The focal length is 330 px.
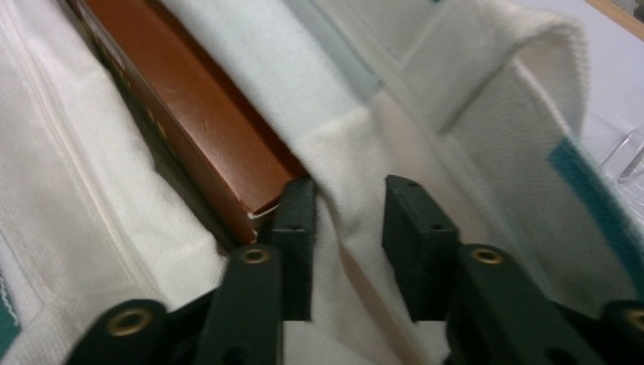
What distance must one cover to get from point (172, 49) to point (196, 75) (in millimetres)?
17

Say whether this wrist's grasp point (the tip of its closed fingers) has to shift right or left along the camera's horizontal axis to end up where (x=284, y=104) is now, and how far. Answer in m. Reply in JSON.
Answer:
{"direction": "left", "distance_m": 0.020}

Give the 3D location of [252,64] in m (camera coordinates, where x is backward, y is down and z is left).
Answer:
(-0.100, -0.036, 0.021)

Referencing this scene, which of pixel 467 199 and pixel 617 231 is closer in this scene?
pixel 617 231

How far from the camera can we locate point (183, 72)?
0.417ft

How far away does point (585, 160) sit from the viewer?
0.068m

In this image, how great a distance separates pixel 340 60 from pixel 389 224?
0.054 meters

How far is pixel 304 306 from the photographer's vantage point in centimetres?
7.2

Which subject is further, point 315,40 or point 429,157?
point 315,40

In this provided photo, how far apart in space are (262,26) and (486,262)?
95mm

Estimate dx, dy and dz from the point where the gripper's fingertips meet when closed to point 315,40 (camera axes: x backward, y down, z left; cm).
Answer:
(-0.1, -5.5, 1.1)

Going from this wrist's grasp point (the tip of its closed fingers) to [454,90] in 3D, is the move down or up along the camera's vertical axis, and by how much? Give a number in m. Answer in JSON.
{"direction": "up", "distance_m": 0.029}

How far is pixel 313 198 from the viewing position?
8.7 cm

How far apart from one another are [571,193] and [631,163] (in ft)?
0.680

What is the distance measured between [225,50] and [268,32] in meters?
0.016

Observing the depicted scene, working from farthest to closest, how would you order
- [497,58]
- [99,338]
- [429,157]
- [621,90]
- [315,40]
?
1. [621,90]
2. [315,40]
3. [429,157]
4. [497,58]
5. [99,338]

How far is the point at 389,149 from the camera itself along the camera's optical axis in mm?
98

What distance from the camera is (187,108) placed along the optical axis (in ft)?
0.392

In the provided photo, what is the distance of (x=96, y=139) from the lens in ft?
0.381

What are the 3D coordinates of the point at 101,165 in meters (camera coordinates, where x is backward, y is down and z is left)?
(-0.110, -0.006, 0.074)

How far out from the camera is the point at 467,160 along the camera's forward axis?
0.086m

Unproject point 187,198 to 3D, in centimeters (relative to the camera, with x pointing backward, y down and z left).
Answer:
(-12.4, 0.6, 5.0)

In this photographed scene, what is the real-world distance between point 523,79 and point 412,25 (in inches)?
1.31

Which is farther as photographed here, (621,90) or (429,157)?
(621,90)

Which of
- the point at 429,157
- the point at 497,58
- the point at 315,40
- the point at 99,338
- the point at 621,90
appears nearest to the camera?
the point at 99,338

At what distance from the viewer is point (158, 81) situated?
0.405 feet

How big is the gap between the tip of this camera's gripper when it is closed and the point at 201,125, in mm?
58
